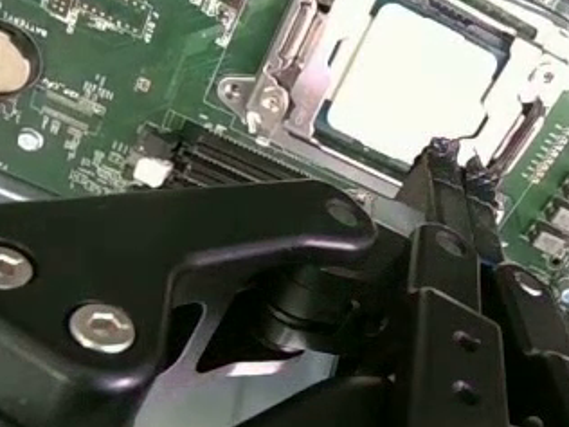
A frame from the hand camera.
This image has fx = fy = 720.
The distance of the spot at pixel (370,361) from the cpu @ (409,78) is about 13 cm.
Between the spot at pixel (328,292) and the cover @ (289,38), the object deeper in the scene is the cover @ (289,38).
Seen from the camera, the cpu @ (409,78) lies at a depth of 21 cm.
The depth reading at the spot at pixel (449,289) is 11 cm.
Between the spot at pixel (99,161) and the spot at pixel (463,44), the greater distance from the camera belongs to the spot at pixel (99,161).
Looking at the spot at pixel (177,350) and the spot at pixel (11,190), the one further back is the spot at pixel (11,190).
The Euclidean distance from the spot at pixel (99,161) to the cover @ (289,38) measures 8 cm.
